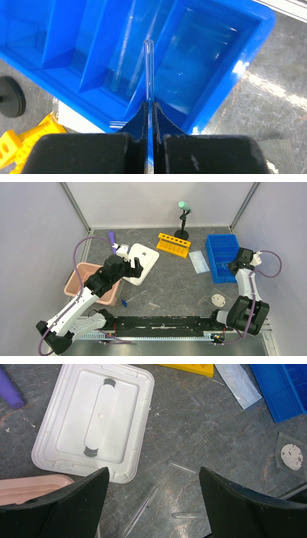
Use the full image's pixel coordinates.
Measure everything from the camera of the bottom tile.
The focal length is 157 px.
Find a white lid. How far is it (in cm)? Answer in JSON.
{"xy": [90, 418], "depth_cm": 36.8}
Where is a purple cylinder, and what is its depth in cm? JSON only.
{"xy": [11, 392], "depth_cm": 32.0}
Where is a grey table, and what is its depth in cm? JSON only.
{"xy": [217, 436], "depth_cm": 44.1}
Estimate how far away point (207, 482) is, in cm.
12.4
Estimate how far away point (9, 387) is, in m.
0.32
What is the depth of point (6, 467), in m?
0.32
